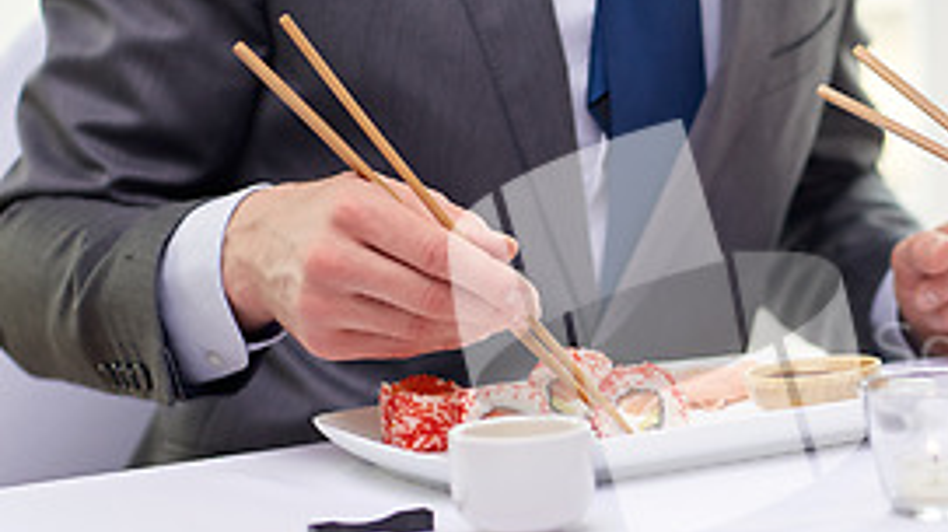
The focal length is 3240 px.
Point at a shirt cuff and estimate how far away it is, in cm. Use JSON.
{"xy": [201, 295], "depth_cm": 153.7}
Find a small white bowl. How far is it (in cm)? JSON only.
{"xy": [522, 474], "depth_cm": 129.1}
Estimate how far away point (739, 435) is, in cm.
143.4
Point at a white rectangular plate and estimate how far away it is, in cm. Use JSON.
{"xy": [638, 449], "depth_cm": 140.7}
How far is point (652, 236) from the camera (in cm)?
185.9
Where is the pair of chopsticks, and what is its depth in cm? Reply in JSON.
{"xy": [418, 187], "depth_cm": 140.2}
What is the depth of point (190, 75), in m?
1.703
